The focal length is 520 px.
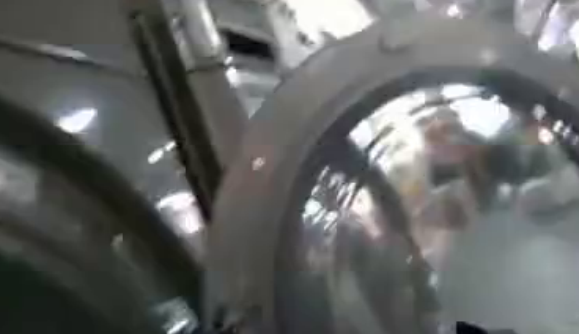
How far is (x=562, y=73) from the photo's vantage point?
53.8cm

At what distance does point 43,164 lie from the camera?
38.8 centimetres

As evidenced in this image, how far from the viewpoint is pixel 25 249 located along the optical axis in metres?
0.345

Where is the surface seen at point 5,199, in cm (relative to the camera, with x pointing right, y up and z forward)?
(-18.7, -2.2, 35.6)

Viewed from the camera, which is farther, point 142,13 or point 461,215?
point 142,13

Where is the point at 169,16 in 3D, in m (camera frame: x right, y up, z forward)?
(-0.147, 0.184, 0.673)

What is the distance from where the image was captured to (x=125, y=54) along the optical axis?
0.545 metres

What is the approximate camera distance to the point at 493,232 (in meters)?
0.529

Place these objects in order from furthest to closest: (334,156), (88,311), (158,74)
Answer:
(158,74) → (334,156) → (88,311)

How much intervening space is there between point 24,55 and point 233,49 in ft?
1.087

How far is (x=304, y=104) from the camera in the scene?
486mm

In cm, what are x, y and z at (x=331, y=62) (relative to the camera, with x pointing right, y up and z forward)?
(4.1, 9.8, 50.3)

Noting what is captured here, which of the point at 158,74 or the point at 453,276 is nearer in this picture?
the point at 453,276

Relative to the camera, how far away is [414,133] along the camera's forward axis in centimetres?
52.2

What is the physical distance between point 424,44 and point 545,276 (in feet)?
0.896

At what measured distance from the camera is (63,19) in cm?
48.5

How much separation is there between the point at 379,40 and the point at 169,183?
0.248m

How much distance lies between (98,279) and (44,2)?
0.811ft

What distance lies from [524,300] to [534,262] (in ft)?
0.136

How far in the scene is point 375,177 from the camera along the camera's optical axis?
0.511 meters

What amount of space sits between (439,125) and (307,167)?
15.3cm

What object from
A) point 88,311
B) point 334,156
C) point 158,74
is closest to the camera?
point 88,311
